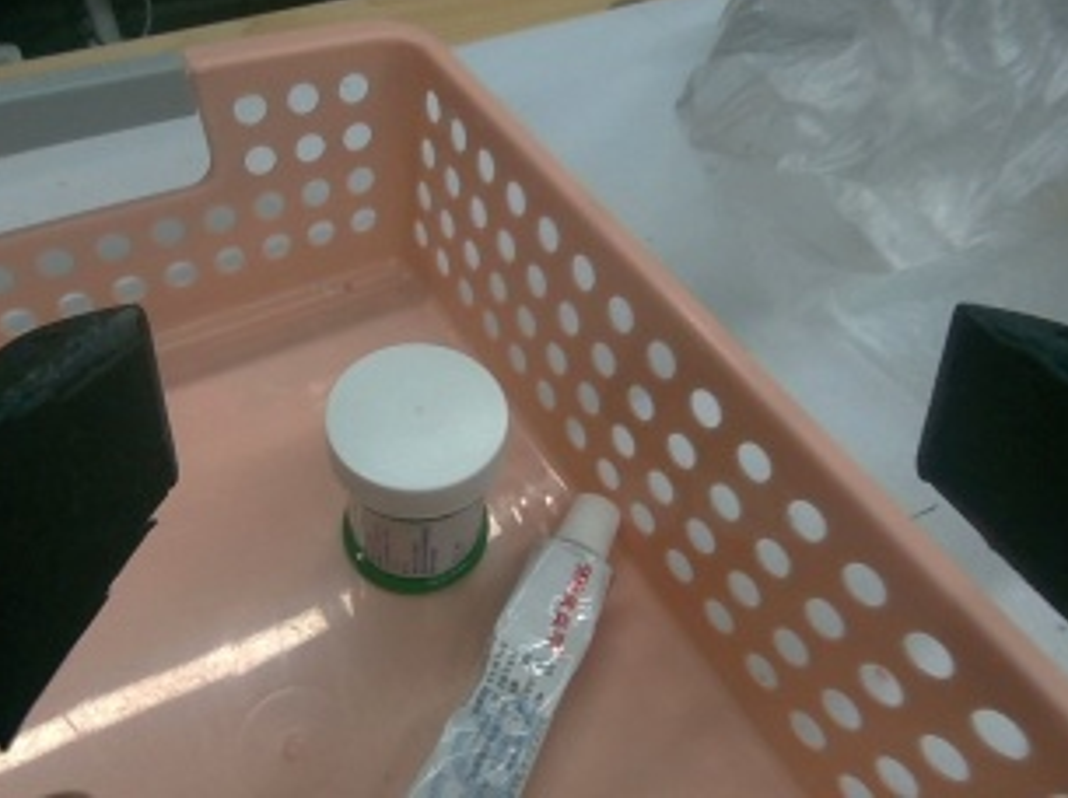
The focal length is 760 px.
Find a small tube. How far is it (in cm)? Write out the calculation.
Location: (537, 642)
Opposite edges: (490, 641), (568, 681)
Apparent size = √((568 - 490)² + (681 - 641)²) = 88 px
Physical size ≈ 2.0 cm
Distance from the camera = focal length · physical size / apparent size = 760 · 2.0 / 88 = 17.3 cm
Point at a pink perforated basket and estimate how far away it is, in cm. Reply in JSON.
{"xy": [642, 393], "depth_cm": 17.8}
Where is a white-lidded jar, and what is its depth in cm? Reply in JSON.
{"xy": [414, 432], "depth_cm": 16.4}
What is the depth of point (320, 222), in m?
0.242
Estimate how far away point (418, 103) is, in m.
0.223
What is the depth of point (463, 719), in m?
0.166
